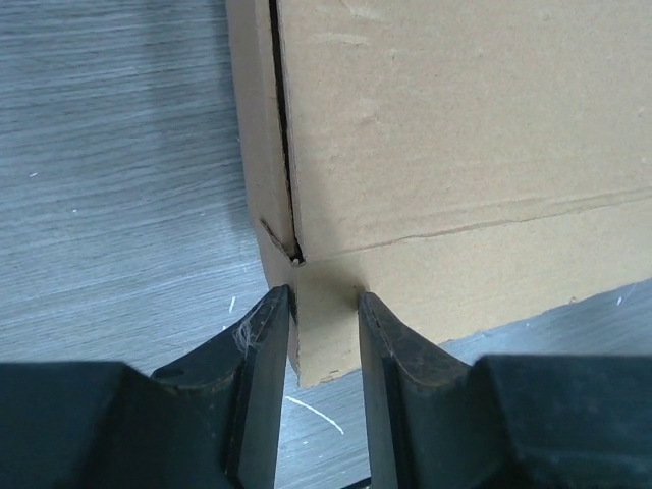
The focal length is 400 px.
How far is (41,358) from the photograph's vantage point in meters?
0.21

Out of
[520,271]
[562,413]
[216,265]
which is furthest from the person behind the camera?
[216,265]

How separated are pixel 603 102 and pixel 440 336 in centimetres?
12.2

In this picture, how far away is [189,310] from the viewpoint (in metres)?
0.23

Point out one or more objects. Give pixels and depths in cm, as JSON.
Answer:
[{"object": "paper box", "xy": [458, 132], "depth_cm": 14.6}]

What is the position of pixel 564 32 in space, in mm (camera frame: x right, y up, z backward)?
(92, 83, -152)

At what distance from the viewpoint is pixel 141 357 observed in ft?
0.74

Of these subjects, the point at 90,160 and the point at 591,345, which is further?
the point at 591,345

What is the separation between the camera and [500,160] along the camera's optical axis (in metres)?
0.15

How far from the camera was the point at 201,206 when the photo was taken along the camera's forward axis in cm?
20.6

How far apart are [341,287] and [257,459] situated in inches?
2.96

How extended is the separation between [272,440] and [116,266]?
0.15 metres

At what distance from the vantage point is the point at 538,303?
0.638 ft

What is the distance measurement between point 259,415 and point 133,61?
0.16m

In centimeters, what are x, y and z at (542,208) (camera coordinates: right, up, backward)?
(9.3, 1.6, -17.1)

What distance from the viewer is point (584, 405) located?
0.105 ft

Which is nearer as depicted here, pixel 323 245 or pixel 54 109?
pixel 323 245

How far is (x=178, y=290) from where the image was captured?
0.22 m
